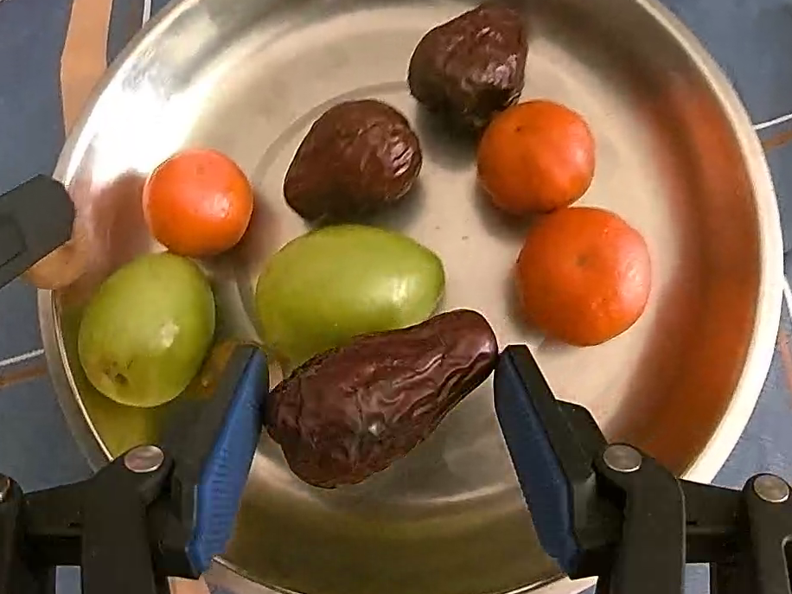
Q1. What's the actual width across the wrinkled date?
A1. 26 millimetres

Q2. What depth does the camera see the wrinkled date at?
A2. 102 millimetres

Q3. What's the distance from my viewpoint to the steel plate?
A3. 145 millimetres

Q4. Please determine how far apart the wrinkled date located at (379, 402) and the steel plate located at (707, 112) are.
A4. 135 millimetres

